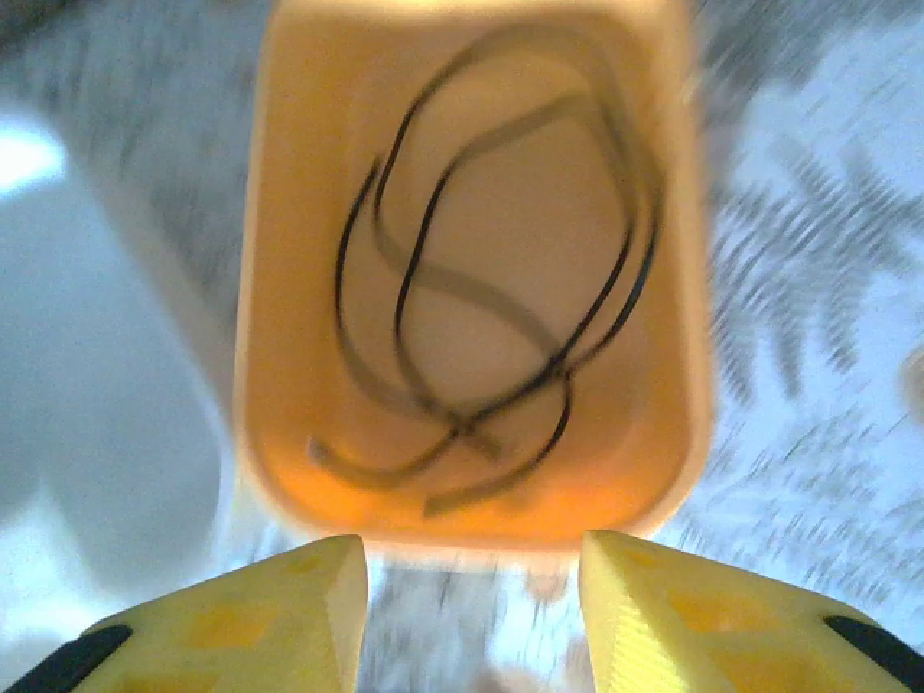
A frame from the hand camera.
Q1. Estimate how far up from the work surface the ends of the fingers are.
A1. Around 5.9 in.

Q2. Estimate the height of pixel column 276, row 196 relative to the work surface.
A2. Around 2.2 in.

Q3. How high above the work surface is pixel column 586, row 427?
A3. Around 0.0 in.

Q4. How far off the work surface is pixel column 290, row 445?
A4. Around 1.8 in.

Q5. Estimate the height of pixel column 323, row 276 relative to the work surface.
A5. Around 0.8 in.

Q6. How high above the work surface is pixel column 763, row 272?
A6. Around 0.0 in.

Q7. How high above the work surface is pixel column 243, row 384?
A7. Around 2.6 in.

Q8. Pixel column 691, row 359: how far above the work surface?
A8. Around 2.3 in.

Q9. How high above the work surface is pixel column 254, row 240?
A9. Around 2.6 in.

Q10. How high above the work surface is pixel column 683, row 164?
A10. Around 2.3 in.

